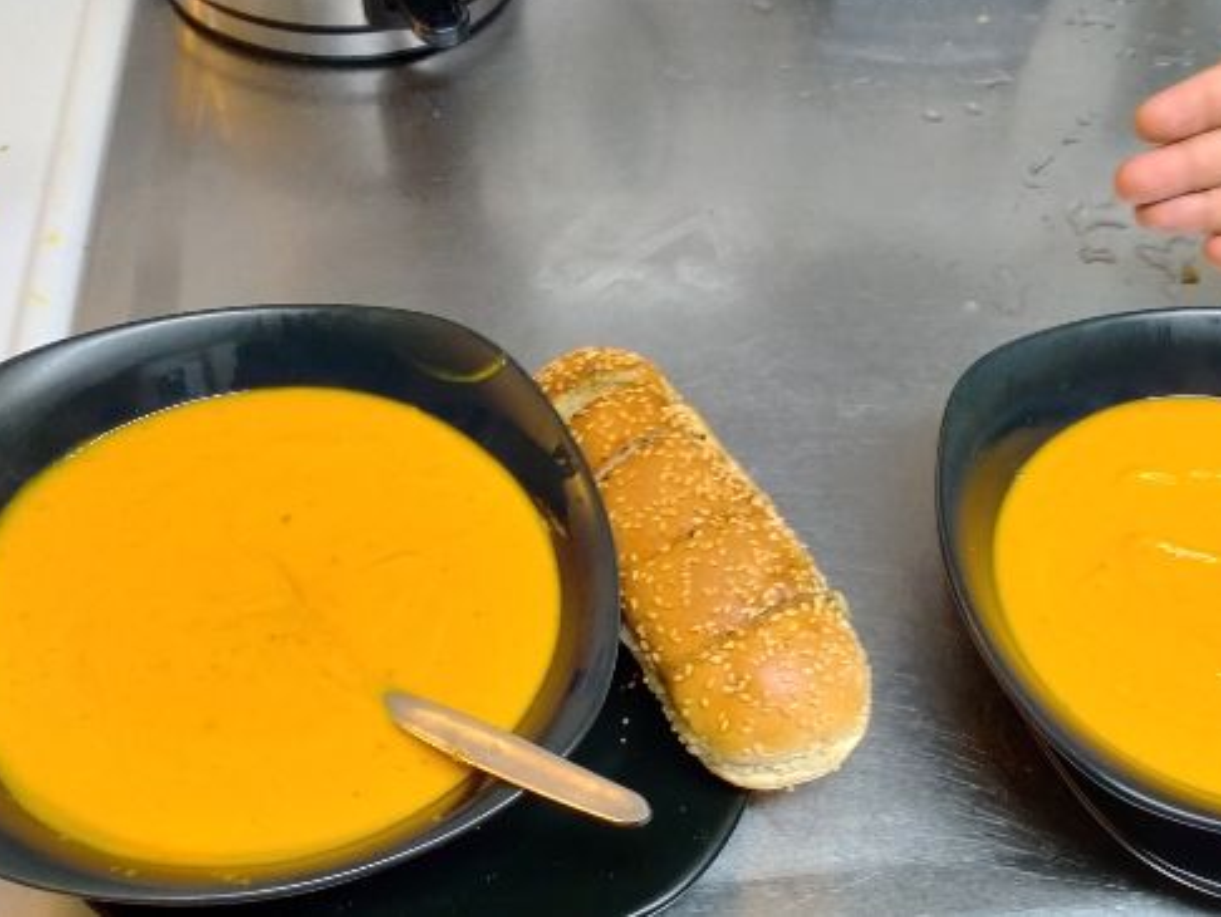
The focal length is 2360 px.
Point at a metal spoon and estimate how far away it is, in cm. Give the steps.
Location: (516, 759)
Endpoints: (385, 702), (649, 817)
Span in pixels = √((649 − 385)² + (817 − 702)²) = 288 px
Physical span ≈ 8.3 cm
Distance from the camera = focal length × physical span ÷ span in pixels = 2360 × 8.3 ÷ 288 = 68.0 cm
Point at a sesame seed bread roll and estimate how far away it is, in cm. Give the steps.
Location: (714, 584)
Endpoints: (589, 352), (820, 775)
Span in pixels = √((820 − 589)² + (775 − 352)²) = 482 px
Physical span ≈ 15.2 cm
Distance from the camera = focal length × physical span ÷ span in pixels = 2360 × 15.2 ÷ 482 = 74.4 cm
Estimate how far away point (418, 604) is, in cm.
71.6
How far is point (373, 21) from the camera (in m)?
1.010
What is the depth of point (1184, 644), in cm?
74.5
